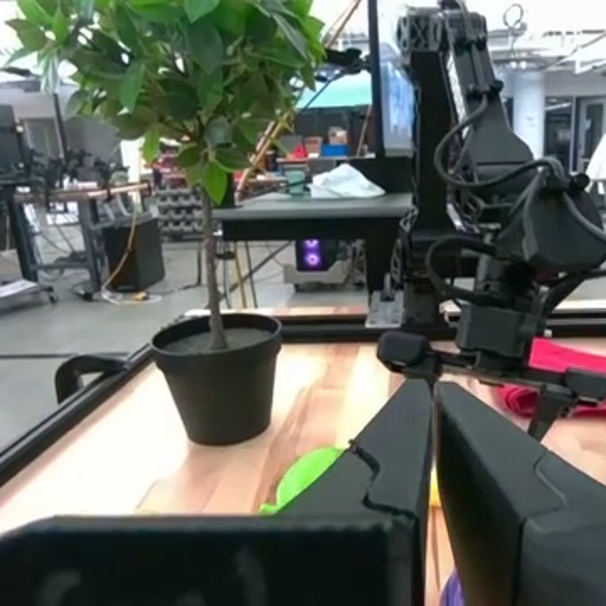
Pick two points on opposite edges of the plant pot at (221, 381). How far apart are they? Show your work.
Real size ~ 9.6 cm
Edges: (167, 379), (273, 379)
Apparent size = 273 - 167 = 106 px
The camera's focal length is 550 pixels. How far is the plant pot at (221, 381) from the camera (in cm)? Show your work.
Depth = focal length * real size / apparent size = 550 * 9.6 / 106 = 49.8 cm
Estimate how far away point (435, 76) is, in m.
0.624
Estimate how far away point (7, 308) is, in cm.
370.6
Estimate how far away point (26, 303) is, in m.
3.827
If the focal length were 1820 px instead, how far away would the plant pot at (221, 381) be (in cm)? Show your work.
Depth = focal length * real size / apparent size = 1820 * 9.6 / 106 = 164.8 cm
